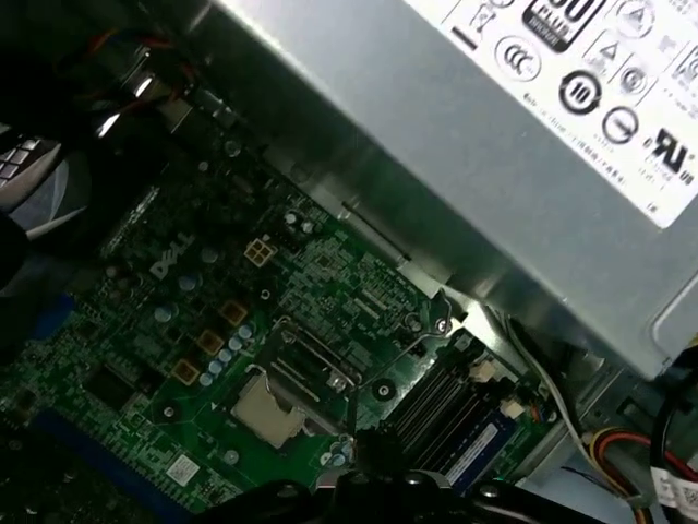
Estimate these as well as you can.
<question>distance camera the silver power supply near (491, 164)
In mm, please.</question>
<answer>67 mm</answer>
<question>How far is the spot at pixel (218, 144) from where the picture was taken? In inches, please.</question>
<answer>7.9 in</answer>
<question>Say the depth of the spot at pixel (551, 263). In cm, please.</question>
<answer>6.8 cm</answer>
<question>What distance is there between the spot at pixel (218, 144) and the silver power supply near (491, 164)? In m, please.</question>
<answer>0.163 m</answer>
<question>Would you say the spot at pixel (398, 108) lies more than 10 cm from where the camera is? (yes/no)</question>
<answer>No</answer>
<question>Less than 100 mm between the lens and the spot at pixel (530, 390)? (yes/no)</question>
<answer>No</answer>
